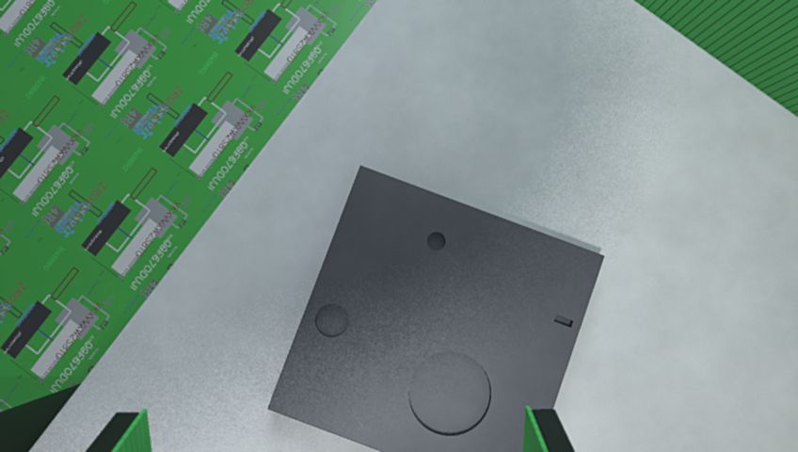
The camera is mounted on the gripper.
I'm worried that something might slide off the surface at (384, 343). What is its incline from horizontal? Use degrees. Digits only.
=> 0
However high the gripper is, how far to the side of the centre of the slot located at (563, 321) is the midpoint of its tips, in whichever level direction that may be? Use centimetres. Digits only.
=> 12
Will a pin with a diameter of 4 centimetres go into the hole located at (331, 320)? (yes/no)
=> no
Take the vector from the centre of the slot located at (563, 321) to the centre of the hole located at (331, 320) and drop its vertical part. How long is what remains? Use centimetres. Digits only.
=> 14
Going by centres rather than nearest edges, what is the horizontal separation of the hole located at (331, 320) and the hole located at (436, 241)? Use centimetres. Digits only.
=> 8
